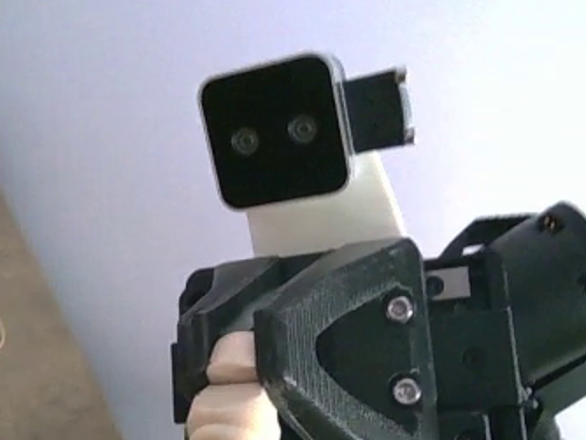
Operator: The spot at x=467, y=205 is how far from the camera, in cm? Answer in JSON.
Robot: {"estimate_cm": 72.6}
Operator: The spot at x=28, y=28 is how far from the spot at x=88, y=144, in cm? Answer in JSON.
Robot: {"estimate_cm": 14.5}
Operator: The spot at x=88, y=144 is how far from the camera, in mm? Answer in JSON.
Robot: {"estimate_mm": 749}
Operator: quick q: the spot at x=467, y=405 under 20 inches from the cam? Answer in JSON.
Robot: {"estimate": true}
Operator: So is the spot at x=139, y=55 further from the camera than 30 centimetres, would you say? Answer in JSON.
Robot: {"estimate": true}
